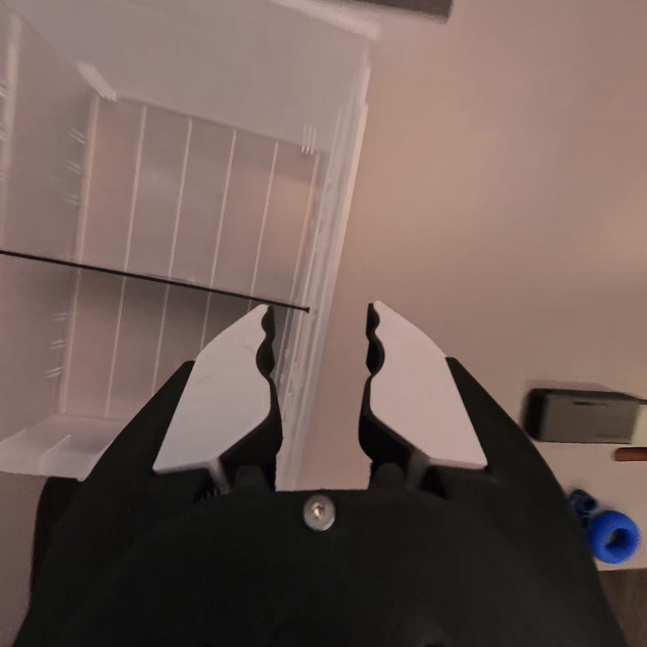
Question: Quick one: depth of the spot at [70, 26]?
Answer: 6.1 inches

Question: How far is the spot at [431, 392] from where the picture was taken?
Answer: 3.2 inches

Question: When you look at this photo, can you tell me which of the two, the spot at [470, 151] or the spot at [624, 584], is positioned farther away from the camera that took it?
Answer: the spot at [624, 584]

